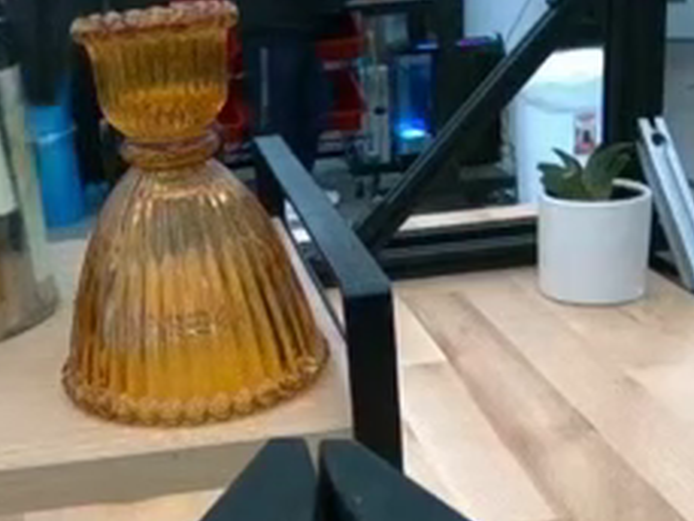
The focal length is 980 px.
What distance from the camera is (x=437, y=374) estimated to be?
614 millimetres

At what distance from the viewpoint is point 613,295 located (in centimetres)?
71.9

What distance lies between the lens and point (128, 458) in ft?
0.675

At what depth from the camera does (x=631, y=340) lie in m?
0.649

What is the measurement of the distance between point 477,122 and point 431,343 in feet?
0.655

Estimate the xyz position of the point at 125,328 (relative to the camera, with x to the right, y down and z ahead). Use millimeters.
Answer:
(-52, 16, 224)

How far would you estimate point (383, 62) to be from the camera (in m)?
3.389

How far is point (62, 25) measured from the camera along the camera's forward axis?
0.305 meters

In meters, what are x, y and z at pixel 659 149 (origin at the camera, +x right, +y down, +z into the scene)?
(0.225, -0.080, 0.759)

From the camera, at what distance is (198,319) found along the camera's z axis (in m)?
0.222

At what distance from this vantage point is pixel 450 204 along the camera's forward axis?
0.854 metres

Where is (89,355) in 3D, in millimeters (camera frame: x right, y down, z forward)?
(-62, 23, 228)

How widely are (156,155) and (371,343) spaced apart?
72mm

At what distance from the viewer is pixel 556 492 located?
1.545ft
